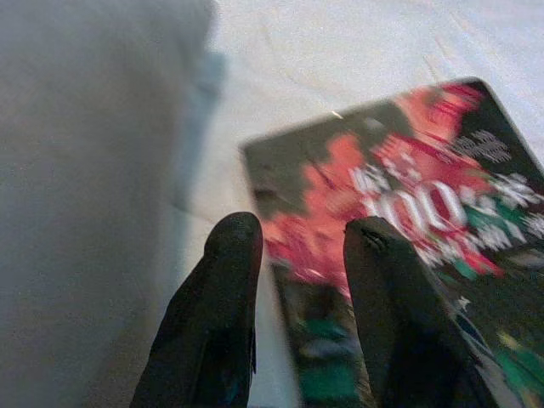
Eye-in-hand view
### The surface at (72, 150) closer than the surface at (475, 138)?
yes

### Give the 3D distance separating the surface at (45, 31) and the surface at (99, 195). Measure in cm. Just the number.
5.3

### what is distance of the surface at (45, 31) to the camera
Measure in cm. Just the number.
10.5

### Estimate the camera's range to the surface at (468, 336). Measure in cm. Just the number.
6.2

